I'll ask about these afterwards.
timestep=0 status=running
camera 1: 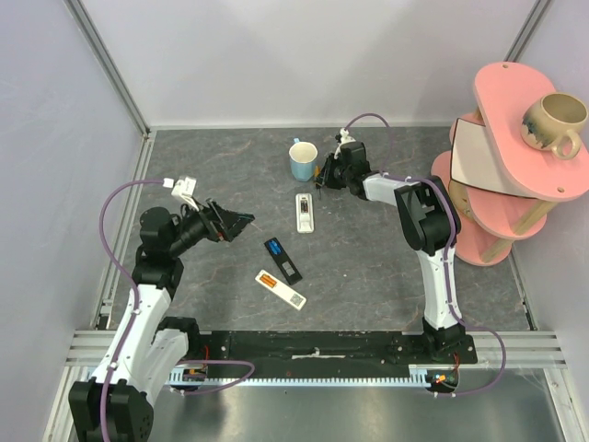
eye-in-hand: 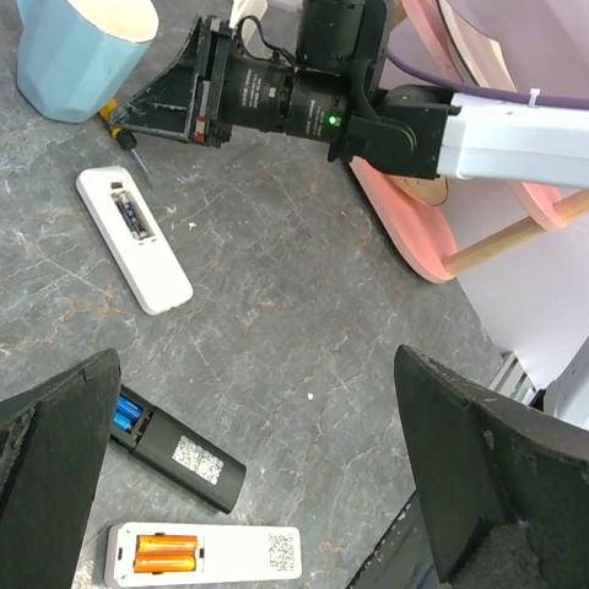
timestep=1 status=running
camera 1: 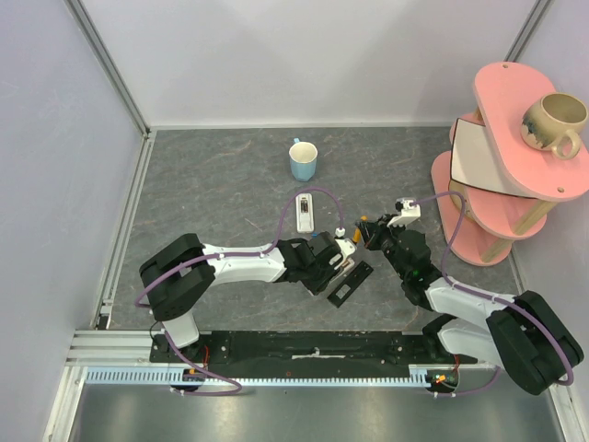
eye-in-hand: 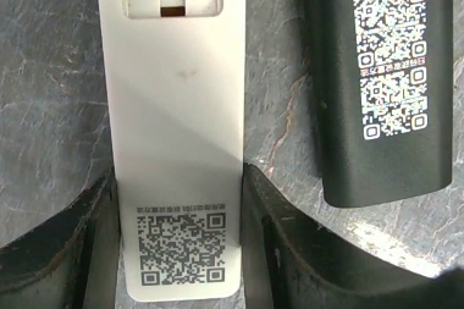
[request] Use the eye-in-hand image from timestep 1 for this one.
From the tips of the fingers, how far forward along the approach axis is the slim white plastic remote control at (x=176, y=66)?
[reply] 5 millimetres
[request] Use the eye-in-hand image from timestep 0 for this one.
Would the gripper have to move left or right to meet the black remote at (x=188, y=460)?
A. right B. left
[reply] B.
